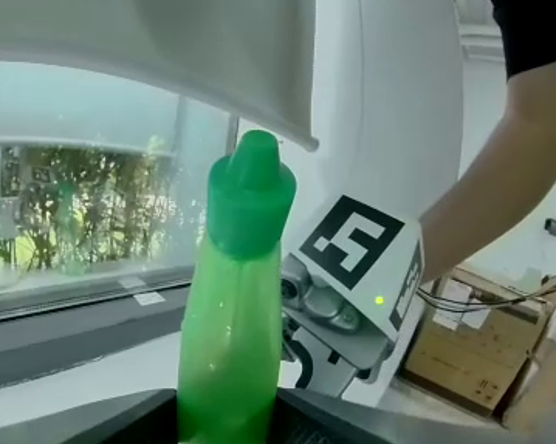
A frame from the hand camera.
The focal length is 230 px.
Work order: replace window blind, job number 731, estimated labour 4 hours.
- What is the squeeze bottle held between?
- The gripper's dark fingers.
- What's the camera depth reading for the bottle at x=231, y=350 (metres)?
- Roughly 0.077 metres
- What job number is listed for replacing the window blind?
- The job number listed for replacing the window blind is 731.
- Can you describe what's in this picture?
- A gripper holds a green squeeze bottle near a window, with a person's arm, a device bearing a black and white square marker, and a cardboard box behind it.
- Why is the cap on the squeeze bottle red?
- It isn't red; the cap is green.
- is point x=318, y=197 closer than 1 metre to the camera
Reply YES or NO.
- YES
